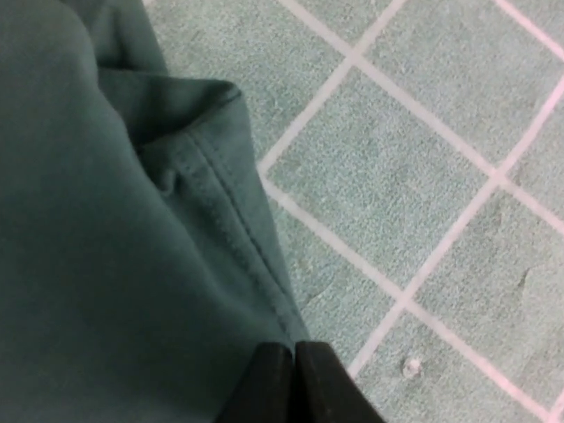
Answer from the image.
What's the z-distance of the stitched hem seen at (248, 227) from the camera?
Roughly 14.6 centimeters.

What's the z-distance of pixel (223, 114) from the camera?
Roughly 14.7 centimeters.

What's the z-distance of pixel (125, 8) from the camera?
Roughly 14.8 centimeters.

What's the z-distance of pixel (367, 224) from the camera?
Roughly 15.6 centimeters.

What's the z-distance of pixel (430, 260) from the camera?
Roughly 15.8 centimeters.

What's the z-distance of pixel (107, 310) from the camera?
Roughly 13.9 centimeters.

